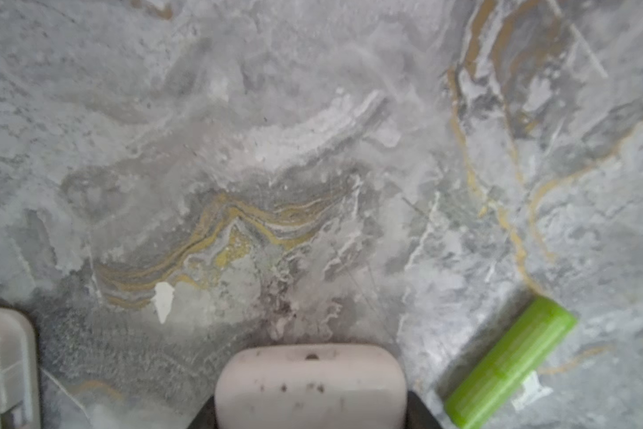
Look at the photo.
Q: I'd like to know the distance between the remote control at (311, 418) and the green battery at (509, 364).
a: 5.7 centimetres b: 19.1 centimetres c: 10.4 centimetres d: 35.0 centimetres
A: a
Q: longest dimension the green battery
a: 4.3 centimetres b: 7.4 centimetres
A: a
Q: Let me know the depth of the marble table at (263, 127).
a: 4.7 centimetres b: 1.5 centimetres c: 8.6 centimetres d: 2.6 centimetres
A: c
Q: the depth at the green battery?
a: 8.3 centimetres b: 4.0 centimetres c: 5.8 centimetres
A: a
